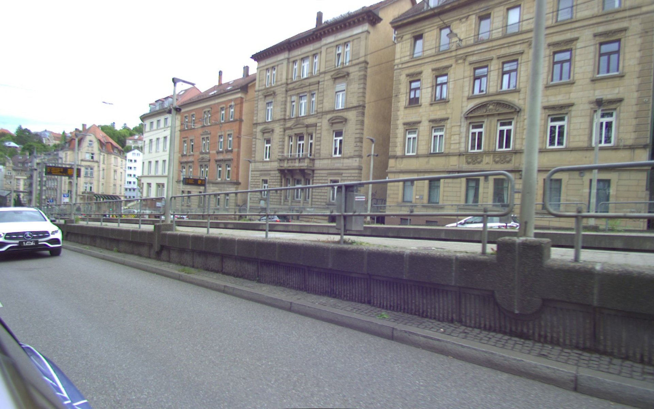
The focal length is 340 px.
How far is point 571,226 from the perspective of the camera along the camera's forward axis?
1831 centimetres

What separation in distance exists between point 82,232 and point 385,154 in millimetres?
23676

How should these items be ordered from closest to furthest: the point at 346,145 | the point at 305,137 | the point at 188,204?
the point at 346,145
the point at 305,137
the point at 188,204

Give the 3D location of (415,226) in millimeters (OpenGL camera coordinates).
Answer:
(5964, -1404, -21574)

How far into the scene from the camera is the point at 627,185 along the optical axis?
1684cm

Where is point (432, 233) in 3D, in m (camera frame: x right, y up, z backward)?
(3.95, -1.06, -12.18)

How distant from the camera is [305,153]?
1255 inches

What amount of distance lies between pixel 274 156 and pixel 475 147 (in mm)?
19697

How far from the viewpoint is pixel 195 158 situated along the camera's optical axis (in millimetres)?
45363

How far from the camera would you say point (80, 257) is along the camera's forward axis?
1091 centimetres

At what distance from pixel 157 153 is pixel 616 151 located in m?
54.4

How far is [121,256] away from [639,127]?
2298 cm

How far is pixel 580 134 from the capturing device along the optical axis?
1811 cm

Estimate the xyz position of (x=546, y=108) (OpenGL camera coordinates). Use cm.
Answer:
(229, 94, -347)

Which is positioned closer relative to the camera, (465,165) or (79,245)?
(79,245)

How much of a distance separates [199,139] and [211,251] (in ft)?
135

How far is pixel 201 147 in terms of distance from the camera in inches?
1747

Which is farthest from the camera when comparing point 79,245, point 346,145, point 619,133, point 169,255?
point 346,145

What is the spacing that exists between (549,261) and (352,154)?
2534 centimetres

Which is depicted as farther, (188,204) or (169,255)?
(188,204)

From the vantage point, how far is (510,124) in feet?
78.6

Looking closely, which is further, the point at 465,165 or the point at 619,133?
the point at 465,165

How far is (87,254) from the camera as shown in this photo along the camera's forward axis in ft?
36.6
